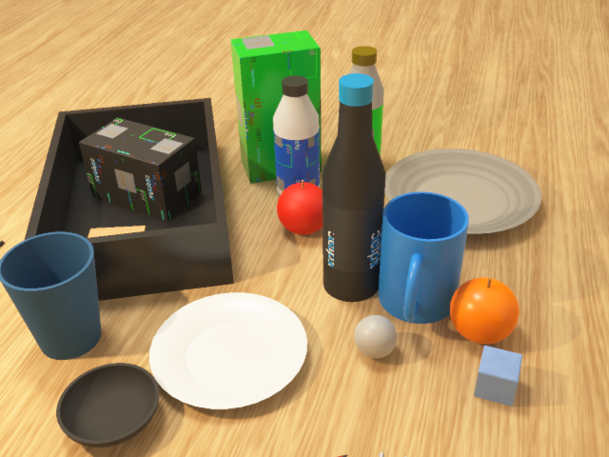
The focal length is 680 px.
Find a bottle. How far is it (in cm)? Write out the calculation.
Position in the image: (296, 135)
Endpoints: (274, 136), (318, 134)
Size in the image = √((318 − 274)² + (136 − 134)²) = 44 px
Real size ≈ 5.1 cm
Depth = focal length × real size / size in the image = 680 × 5.1 / 44 = 78.8 cm
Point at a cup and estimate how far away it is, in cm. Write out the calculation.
Position in the image: (58, 306)
Endpoints: (43, 233), (56, 359)
Size in the image = √((56 − 43)² + (359 − 233)²) = 127 px
Real size ≈ 11.9 cm
Depth = focal length × real size / size in the image = 680 × 11.9 / 127 = 63.7 cm
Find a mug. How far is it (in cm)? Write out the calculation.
Position in the image: (421, 255)
Endpoints: (419, 323), (427, 192)
Size in the image = √((427 − 419)² + (323 − 192)²) = 131 px
Real size ≈ 13.0 cm
Depth = focal length × real size / size in the image = 680 × 13.0 / 131 = 67.5 cm
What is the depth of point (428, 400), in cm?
59.8
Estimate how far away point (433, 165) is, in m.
0.89
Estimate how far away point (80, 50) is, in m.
1.26
